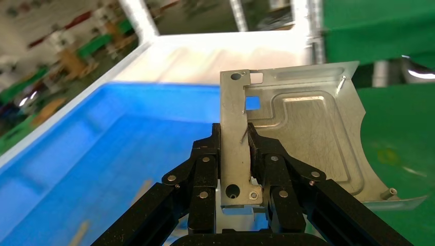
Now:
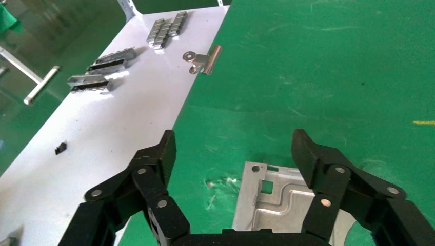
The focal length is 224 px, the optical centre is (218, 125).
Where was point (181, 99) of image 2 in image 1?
out of view
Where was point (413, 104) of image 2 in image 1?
out of view
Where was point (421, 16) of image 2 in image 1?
out of view
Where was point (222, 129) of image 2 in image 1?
out of view
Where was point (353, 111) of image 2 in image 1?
out of view
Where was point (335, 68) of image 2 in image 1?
out of view
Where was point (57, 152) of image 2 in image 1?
out of view
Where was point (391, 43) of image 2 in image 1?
out of view
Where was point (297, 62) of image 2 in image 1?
out of view
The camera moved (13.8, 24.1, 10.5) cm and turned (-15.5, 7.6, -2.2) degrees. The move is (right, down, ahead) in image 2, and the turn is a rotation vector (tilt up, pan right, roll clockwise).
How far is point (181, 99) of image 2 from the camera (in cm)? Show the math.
Match in image 1: out of view, so can't triangulate
Depth by eye ≈ 52.1 cm
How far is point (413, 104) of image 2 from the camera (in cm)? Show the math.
Match in image 1: out of view, so can't triangulate
Depth by eye ≈ 25.8 cm
